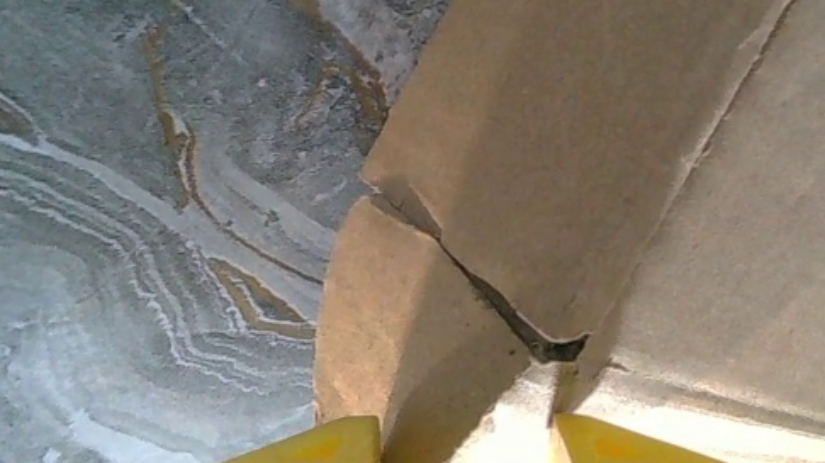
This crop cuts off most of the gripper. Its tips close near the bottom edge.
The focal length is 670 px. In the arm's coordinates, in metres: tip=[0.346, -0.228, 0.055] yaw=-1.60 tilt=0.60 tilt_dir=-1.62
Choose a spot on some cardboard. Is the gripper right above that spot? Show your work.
Cardboard: at (683, 136)
Where the gripper would land: (460, 451)
Error right in the picture ≈ 0.021 m
Error up in the picture ≈ 0.047 m
Picture right, in the arm's axes = (cos(yaw), sin(yaw)) = (cos(-1.60), sin(-1.60)) = (-0.029, -1.000)
Picture up, in the arm's axes = (-sin(yaw), cos(yaw)) = (1.000, -0.029)
Move = error right * picture right + error up * picture up = 0.021 * (-0.029, -1.000) + 0.047 * (1.000, -0.029) = (0.046, -0.022) m
New position = tip + move = (0.346, -0.228) + (0.046, -0.022) = (0.392, -0.250) m
Length of the move = sqrt(0.046^2 + (-0.022)^2) = 0.051 m
Lined up (within 0.02 m)? 0.051 >= 0.02, so no
